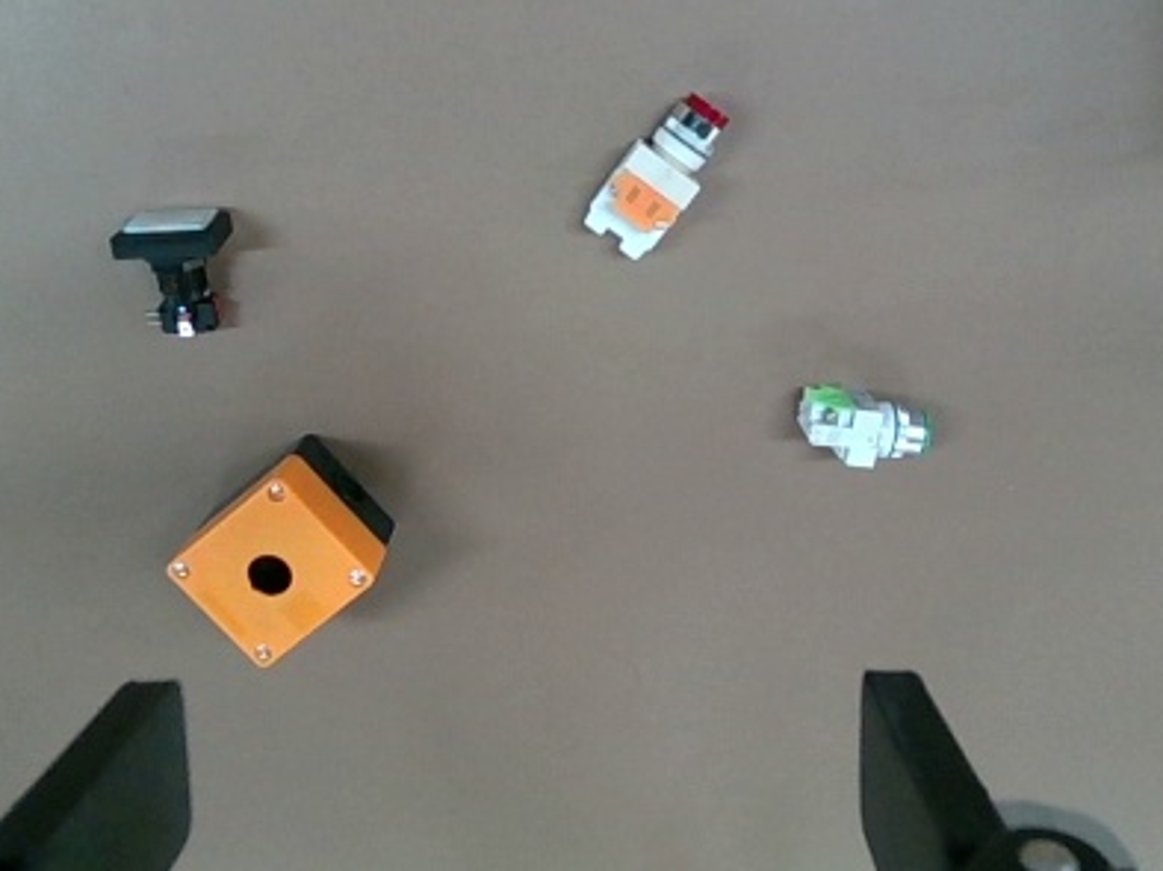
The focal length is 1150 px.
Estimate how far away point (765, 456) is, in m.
0.614
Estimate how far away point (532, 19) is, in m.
0.564
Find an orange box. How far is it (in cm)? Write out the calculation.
Pixel: (293, 550)
Opposite edges: (216, 622), (361, 487)
Apparent size = sqrt((361 - 216)**2 + (622 - 487)**2) = 198 px
Physical size ~ 9.6 cm
Distance = focal length * physical size / apparent size = 1150 * 9.6 / 198 = 55.8 cm
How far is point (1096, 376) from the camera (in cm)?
60.4
